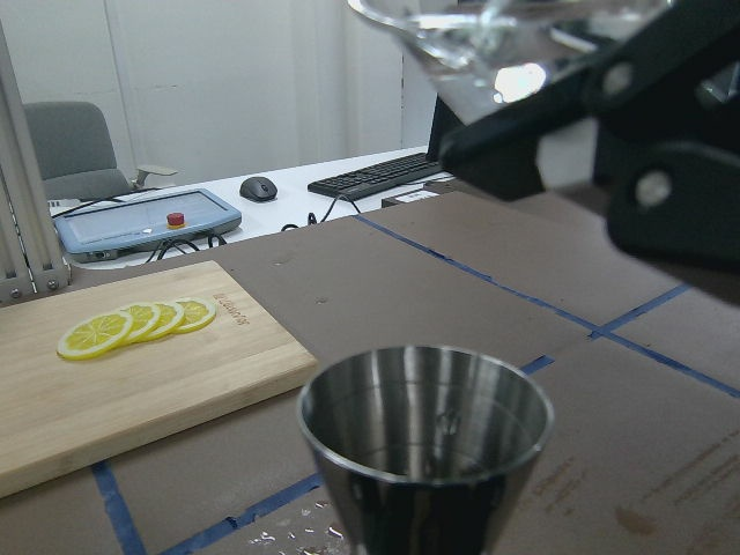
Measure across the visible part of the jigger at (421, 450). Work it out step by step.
True size ≈ 7.2 cm
Edges: (312, 450), (541, 450)
Size in the image = 541 − 312 = 229 px
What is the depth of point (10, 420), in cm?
34.8
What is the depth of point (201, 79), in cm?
242.8
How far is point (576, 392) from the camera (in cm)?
39.9
